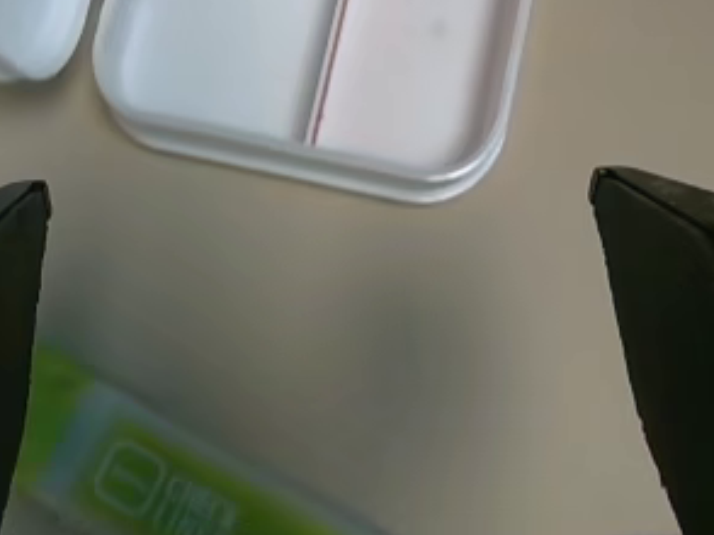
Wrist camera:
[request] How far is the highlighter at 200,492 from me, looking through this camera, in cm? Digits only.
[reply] 19.0
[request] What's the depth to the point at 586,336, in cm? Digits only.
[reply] 20.5
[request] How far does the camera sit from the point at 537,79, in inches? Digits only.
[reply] 8.4
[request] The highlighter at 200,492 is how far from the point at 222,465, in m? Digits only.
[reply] 0.007
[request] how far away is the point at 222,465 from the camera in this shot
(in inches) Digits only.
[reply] 7.6
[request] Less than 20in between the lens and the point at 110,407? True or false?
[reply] true
